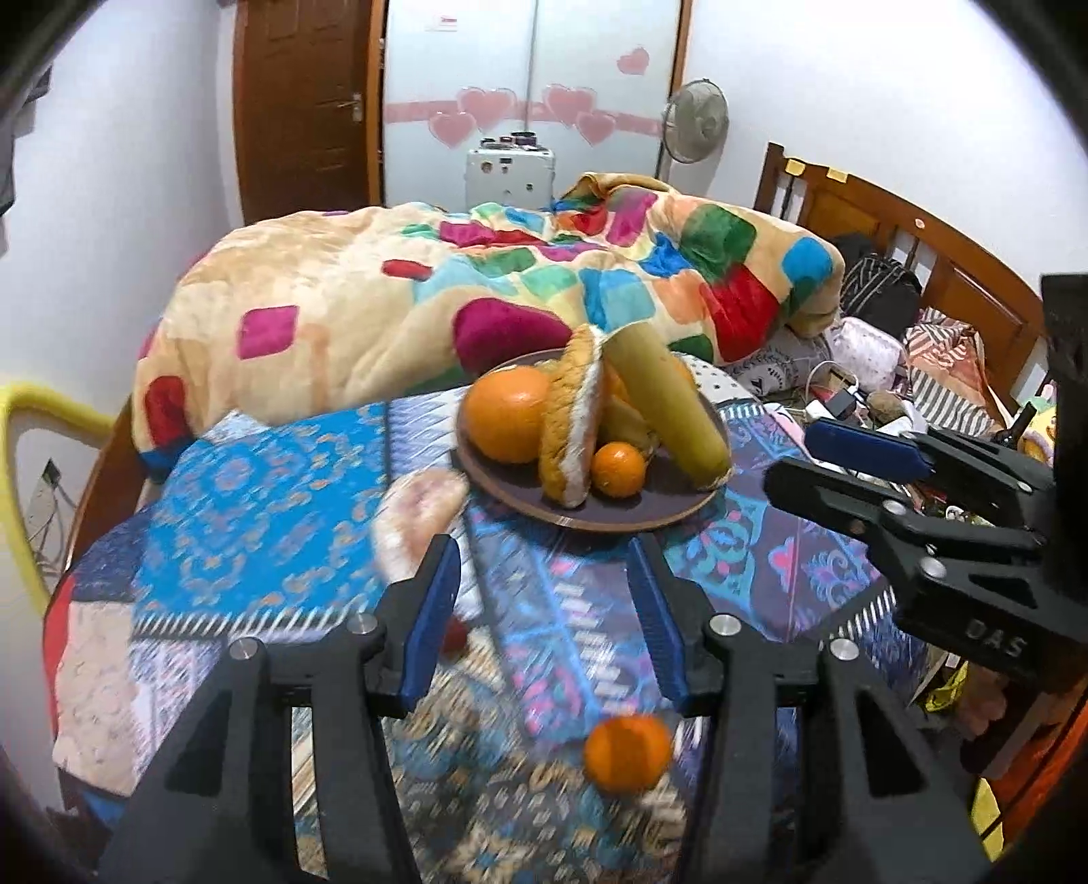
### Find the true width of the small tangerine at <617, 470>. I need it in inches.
About 1.3 in across.

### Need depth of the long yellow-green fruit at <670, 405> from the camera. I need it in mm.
About 236 mm.

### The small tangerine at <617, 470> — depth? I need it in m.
Somewhere near 0.240 m.

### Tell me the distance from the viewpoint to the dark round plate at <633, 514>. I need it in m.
Around 0.242 m.

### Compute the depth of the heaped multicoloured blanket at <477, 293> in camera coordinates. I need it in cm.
Maybe 48.6 cm.

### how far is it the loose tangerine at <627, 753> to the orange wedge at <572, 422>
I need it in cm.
Approximately 16.5 cm.

